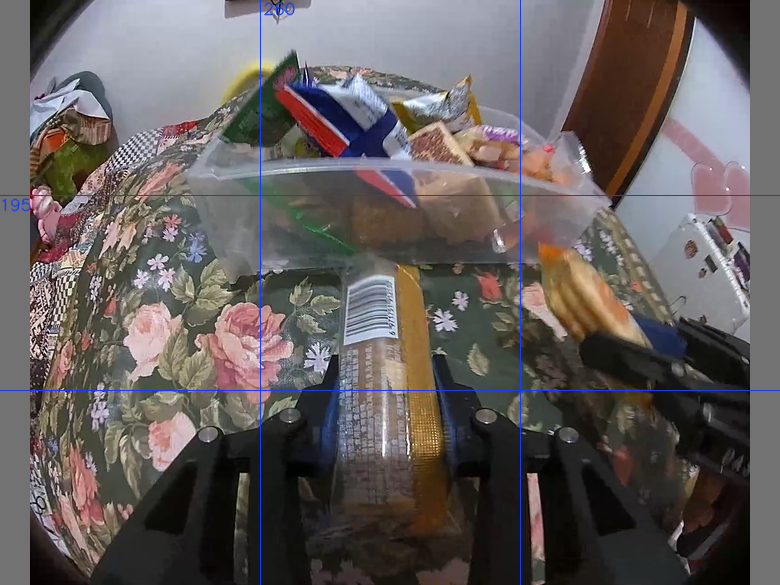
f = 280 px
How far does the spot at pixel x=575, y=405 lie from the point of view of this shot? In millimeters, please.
129 mm
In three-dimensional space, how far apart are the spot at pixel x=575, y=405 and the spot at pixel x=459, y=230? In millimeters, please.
126 mm
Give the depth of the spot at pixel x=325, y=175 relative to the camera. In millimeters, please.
106 mm
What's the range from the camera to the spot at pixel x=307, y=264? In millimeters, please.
156 mm
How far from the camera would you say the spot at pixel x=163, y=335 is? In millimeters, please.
122 mm
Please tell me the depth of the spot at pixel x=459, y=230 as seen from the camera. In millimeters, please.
153 mm
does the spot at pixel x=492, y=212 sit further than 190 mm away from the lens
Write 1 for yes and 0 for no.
0
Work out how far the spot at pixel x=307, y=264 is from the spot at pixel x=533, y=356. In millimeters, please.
143 mm
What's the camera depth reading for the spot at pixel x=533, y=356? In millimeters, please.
148 mm
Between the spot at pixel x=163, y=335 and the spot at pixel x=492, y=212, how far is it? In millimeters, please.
201 mm
